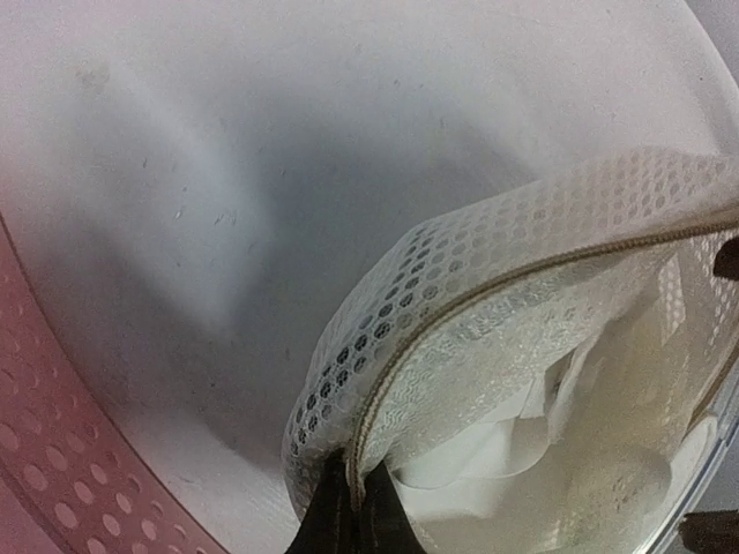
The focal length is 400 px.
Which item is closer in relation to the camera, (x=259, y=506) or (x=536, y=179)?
(x=259, y=506)

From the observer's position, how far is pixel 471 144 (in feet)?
0.593

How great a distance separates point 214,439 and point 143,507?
4.5 cm

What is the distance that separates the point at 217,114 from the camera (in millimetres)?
157

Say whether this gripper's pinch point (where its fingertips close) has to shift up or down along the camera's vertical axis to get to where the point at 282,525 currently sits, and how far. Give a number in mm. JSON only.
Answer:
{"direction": "down", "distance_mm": 70}

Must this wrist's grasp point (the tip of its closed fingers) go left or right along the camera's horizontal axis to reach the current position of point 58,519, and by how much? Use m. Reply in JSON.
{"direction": "left", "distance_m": 0.087}

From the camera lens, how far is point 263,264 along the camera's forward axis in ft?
0.528

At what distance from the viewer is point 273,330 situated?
0.162 metres

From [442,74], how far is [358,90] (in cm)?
4.6

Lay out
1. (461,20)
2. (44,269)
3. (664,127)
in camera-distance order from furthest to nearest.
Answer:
1. (664,127)
2. (461,20)
3. (44,269)

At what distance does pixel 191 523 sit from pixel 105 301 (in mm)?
109

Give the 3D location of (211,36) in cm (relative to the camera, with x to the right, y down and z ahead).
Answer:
(-7.0, -11.1, 15.6)

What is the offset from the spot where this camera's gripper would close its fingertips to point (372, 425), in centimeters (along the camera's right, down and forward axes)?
(0.3, -2.3, -2.1)

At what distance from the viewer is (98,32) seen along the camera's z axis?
0.143 metres

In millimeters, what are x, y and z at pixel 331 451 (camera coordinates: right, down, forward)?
(-6, 39, 79)

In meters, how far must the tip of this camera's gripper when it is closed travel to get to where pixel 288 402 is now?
0.076

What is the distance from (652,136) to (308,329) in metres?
0.260

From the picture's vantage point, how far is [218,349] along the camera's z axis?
15.7 centimetres

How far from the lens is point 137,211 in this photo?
0.492 ft

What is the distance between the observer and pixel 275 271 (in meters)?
0.162

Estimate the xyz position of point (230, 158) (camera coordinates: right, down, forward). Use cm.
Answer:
(-5.5, -4.8, 15.8)

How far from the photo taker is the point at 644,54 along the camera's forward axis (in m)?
0.215

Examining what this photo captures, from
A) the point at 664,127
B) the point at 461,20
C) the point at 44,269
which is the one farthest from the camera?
the point at 664,127

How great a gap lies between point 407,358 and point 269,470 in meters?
0.126

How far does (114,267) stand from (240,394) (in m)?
0.078

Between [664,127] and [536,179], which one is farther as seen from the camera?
[664,127]

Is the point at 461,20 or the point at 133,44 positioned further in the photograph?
the point at 461,20
